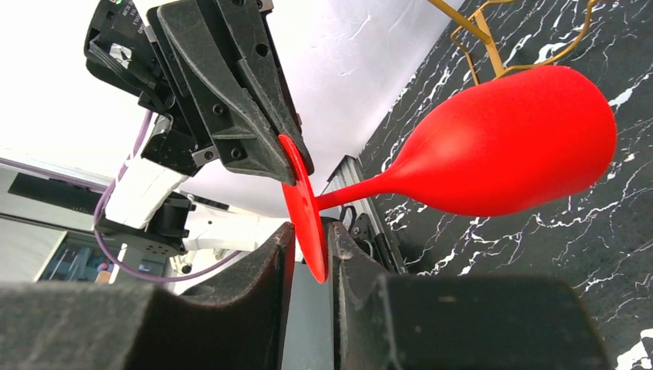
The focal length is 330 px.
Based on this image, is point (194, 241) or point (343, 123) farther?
point (343, 123)

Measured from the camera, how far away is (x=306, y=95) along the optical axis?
2.391 ft

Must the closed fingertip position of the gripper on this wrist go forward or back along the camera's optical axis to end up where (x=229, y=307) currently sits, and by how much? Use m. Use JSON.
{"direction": "back", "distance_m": 0.096}

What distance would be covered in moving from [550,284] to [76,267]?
334.2 centimetres

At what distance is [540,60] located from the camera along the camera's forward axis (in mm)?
443

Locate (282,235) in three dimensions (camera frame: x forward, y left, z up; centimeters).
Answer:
(12.4, 1.7, -1.7)

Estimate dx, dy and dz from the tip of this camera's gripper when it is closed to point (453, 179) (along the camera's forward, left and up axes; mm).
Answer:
(11, -68, 22)

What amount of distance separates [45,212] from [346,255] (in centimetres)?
349.3

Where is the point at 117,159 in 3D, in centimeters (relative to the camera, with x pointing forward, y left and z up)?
(74.5, 47.2, 6.6)

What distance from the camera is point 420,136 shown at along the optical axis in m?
0.173

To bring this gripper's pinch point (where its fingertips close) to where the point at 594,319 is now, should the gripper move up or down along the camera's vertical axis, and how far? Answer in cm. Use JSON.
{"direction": "down", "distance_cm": 10.5}

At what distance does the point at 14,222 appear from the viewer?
258.0 cm

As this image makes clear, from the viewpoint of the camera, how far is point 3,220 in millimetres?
2551

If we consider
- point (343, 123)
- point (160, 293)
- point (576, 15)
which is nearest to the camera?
point (160, 293)

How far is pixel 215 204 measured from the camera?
0.873 metres

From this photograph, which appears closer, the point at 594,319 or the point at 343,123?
the point at 594,319

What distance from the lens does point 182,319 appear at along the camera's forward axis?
43 millimetres

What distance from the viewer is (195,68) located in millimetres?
181

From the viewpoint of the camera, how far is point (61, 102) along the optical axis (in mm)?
649

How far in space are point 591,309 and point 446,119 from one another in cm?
28.5

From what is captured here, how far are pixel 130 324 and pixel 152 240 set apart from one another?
1.664ft

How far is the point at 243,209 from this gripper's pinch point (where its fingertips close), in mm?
784

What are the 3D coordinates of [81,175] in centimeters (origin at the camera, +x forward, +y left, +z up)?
(73.7, 54.8, 2.9)

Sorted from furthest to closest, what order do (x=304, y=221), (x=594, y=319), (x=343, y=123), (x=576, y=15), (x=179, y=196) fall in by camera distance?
(x=343, y=123) → (x=179, y=196) → (x=576, y=15) → (x=594, y=319) → (x=304, y=221)

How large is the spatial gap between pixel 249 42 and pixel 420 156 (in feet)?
0.377

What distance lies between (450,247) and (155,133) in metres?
0.403

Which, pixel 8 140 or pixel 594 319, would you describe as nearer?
pixel 594 319
